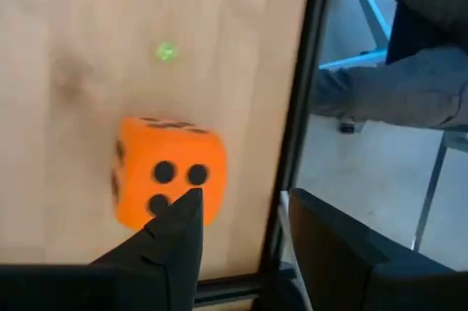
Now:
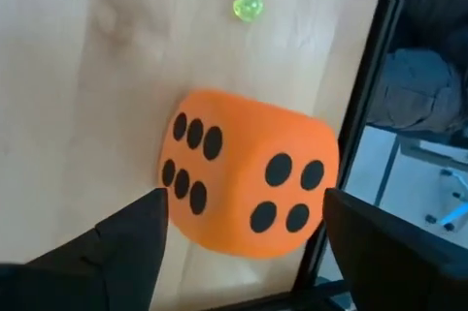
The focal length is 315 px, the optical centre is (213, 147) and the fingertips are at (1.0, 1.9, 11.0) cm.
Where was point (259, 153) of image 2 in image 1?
[144, 164]
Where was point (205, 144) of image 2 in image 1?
[124, 157]
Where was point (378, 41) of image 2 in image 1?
[305, 63]
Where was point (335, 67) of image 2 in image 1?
[267, 86]
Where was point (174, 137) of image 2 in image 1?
[115, 151]
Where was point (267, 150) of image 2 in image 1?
[149, 162]
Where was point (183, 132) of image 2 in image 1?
[117, 148]
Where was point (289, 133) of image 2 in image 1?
[171, 146]
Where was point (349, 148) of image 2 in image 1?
[295, 153]
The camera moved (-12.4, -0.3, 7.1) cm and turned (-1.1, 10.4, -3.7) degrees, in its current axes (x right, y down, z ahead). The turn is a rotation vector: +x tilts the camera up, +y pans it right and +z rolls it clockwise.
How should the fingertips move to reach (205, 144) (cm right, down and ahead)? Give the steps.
Match in image 1: (124, 157)
Lens distortion: small
Corrected for the turn = (124, 157) rotated by (1.1, -10.4, 3.7) degrees = (58, 143)
Disparity in x = 58 − 205 = -147 px
Pixels from centre = 58 − 213 = -155 px
Depth = (focal length × move right − pixels from centre × move ahead) ÷ disparity = (315 × (-12.4) − (-155) × 7.1) ÷ (-147) = (-3906 − (-1100.5)) ÷ (-147) = -2805.5 ÷ (-147) = 19.1 cm
Right of the camera = (x − centre x) × depth ÷ focal length = (205 − 213) × 19.1 ÷ 315 = -0.5 cm
Down from the camera = (y − centre y) × depth ÷ focal length = (144 − 147) × 19.1 ÷ 315 = -0.2 cm
Offset = (right, down, depth) − fingertips = (-0.5, -0.2, 19.1) − (1.0, 1.9, 11.0) = (-1.5, -2.1, 8.1) cm
If I closed now, would that point be between the fingertips? no
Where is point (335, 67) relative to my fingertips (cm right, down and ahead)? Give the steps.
Match in image 1: (267, 86)
Lens distortion: small
Corrected for the turn = (267, 86) rotated by (1.1, -10.4, 3.7) degrees = (213, 82)
Disparity in x = 213 − 335 = -122 px
Pixels from centre = 213 − 213 = 0 px
Depth = (focal length × move right − pixels from centre × move ahead) ÷ disparity = (315 × (-12.4) − 0 × 7.1) ÷ (-122) = (-3906 − 0) ÷ (-122) = -3906 ÷ (-122) = 32.0 cm
Right of the camera = (x − centre x) × depth ÷ focal length = (335 − 213) × 32.0 ÷ 315 = 12.4 cm
Down from the camera = (y − centre y) × depth ÷ focal length = (67 − 147) × 32.0 ÷ 315 = -8.1 cm
Offset = (right, down, depth) − fingertips = (12.4, -8.1, 32.0) − (1.0, 1.9, 11.0) = (11.4, -10.0, 21.0) cm
If I closed now, would that point be between the fingertips? no
